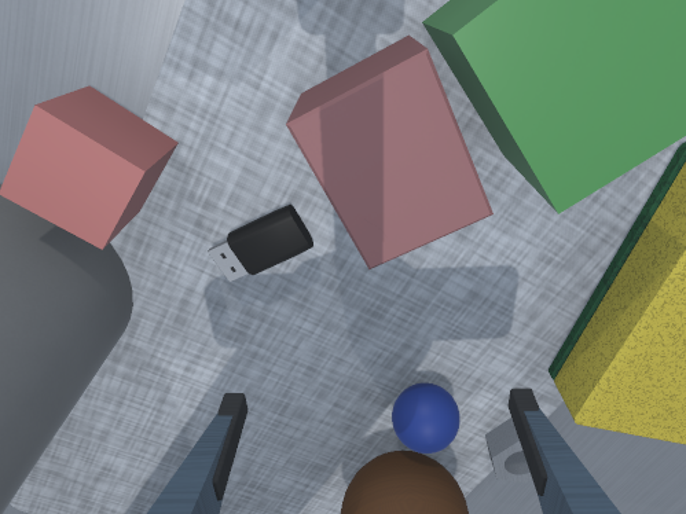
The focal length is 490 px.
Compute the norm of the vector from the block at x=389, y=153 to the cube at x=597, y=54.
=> 49 millimeters.
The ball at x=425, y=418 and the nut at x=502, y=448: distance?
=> 52 millimeters.
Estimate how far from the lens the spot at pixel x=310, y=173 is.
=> 168 millimeters.
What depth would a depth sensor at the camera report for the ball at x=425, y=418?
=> 189 millimeters.
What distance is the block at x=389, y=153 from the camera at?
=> 120 millimeters.
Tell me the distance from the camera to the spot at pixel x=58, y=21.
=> 149 millimeters.
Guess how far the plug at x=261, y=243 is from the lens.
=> 171 millimeters.
